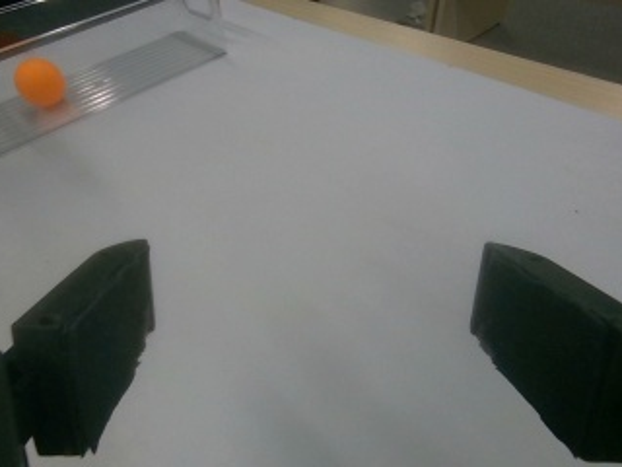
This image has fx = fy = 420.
**Distance, point (41, 205) to point (57, 370)? (Unit: cm) Format: JSON**
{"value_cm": 27.1}

**What's the z-distance of point (395, 394) from the camera? (Unit: cm) Format: JSON**
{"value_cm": 19.2}

**Which object, point (70, 440) or point (607, 133), has more distance to the camera? Format: JSON**
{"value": "point (607, 133)"}

**how far away is point (14, 65) from the camera in this shot
(Unit: cm) Format: JSON**
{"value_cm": 29.7}

**Could you estimate how far point (41, 205) is from the camera? (Unit: cm) Format: JSON**
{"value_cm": 28.1}

**Straight-line distance, point (70, 440) to point (607, 133)? (Unit: cm) Format: JSON**
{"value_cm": 37.6}

**Quick one: depth of point (267, 448)? (Unit: cm) Format: JSON**
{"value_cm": 17.5}

**how far away is point (14, 65) from point (395, 394)
(Unit: cm) Format: JSON**
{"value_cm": 34.3}

